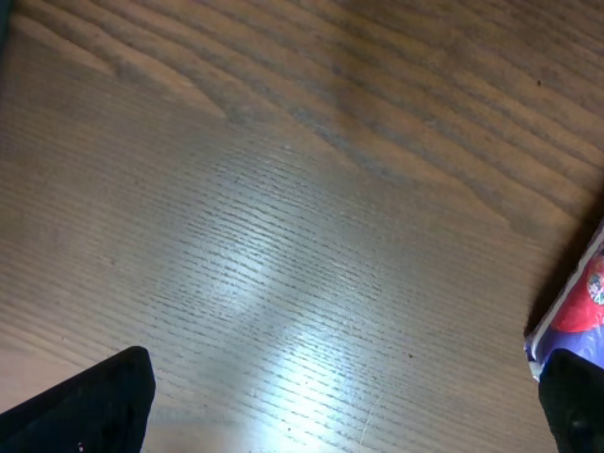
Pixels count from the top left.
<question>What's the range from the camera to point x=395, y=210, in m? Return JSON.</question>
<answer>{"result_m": 0.213}</answer>
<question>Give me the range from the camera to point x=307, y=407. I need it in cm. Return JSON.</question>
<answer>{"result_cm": 25.4}</answer>
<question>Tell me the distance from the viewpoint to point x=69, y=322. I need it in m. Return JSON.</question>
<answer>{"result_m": 0.257}</answer>
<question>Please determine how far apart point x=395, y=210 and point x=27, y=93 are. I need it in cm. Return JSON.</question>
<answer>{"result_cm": 19.8}</answer>
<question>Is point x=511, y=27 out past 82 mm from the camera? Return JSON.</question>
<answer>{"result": true}</answer>
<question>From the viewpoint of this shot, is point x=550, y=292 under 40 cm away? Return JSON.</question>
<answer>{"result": true}</answer>
